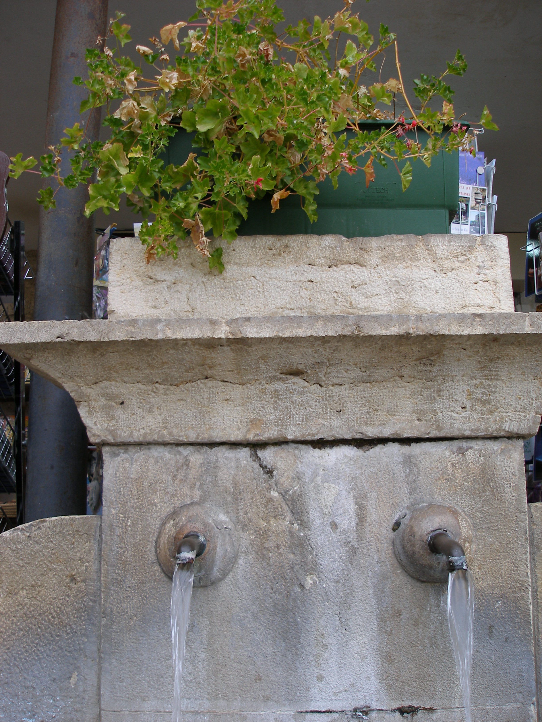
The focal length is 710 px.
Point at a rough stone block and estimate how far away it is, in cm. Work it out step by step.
Pixel: (316, 276)
Edge pixels: (111, 284), (509, 270)
Apparent size = sqrt((509 - 111)^2 + (284 - 270)^2) = 398 px
Actual size: about 66.0 cm
Distance = focal length * actual size / apparent size = 710 * 66.0 / 398 = 117.7 cm
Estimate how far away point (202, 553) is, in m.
1.090
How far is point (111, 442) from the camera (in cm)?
116.6
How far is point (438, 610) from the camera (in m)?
1.138
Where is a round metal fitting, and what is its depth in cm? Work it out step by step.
Pixel: (204, 529)
Edge pixels: (163, 520), (234, 562)
Apparent size = sqrt((234 - 163)^2 + (562 - 520)^2) = 82 px
Actual size: about 13.1 cm
Distance = focal length * actual size / apparent size = 710 * 13.1 / 82 = 113.4 cm
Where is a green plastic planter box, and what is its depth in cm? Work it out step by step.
Pixel: (359, 199)
Edge pixels: (166, 162), (457, 201)
Apparent size = sqrt((457 - 166)^2 + (201 - 162)^2) = 294 px
Actual size: about 49.5 cm
Distance = focal length * actual size / apparent size = 710 * 49.5 / 294 = 119.5 cm
